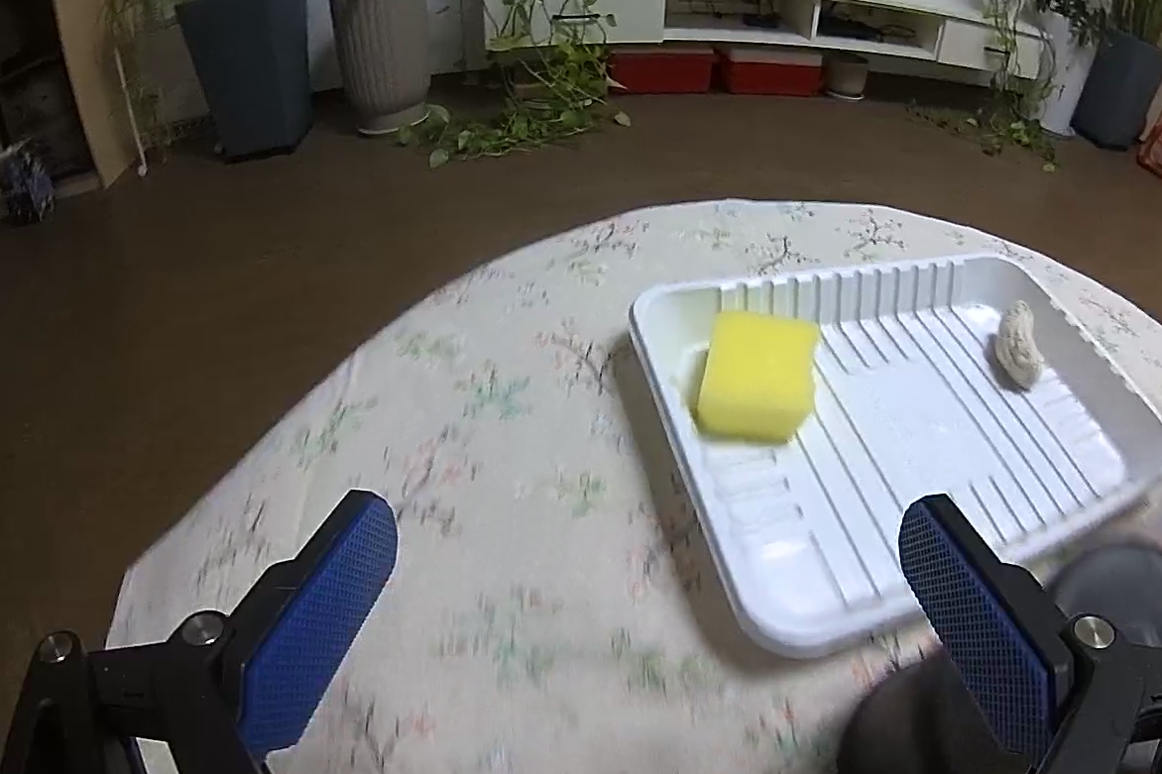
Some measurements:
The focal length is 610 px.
- Grasp planning: width of the yellow sponge, in m? A rough figure will do.
- 0.06 meters.
- The yellow sponge is how far from the camera, in m? A rough figure will do.
- 0.28 meters.
- Estimate the distance from the camera to the white ribbed tray. [m] A rough figure will do.
- 0.26 meters.
